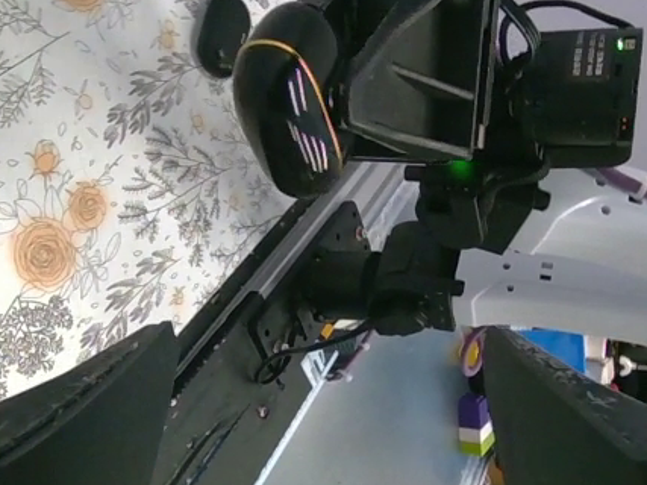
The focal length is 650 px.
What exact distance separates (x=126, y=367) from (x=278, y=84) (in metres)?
0.090

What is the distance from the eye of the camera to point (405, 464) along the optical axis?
2.522 ft

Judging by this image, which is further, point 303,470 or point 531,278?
point 303,470

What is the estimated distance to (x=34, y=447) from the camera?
80 mm

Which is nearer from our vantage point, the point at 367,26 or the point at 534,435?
the point at 534,435

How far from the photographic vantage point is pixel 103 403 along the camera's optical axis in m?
0.104

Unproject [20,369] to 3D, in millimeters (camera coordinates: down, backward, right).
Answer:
(70, -362, -169)

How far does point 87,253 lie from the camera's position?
0.402m

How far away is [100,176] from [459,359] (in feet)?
2.115

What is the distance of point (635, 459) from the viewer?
0.244 ft

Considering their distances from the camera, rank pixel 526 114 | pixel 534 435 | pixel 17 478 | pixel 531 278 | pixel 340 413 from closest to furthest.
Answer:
pixel 17 478, pixel 534 435, pixel 526 114, pixel 531 278, pixel 340 413

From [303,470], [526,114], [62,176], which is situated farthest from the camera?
[303,470]

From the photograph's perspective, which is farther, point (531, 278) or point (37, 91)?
point (531, 278)

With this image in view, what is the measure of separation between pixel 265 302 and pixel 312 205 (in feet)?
0.406

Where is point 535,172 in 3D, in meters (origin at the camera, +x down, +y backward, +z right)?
(-0.038, -0.348, 0.114)

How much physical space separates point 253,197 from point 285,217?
0.150 ft

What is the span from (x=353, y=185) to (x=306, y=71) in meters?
0.505

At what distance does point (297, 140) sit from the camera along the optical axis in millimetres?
179

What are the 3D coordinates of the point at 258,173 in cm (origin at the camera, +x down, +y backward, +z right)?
(-5.8, -54.9, -5.4)

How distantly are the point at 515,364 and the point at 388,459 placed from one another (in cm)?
65.2

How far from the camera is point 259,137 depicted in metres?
0.180

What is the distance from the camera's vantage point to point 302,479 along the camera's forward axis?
58.4cm

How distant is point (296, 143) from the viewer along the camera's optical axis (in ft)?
0.589
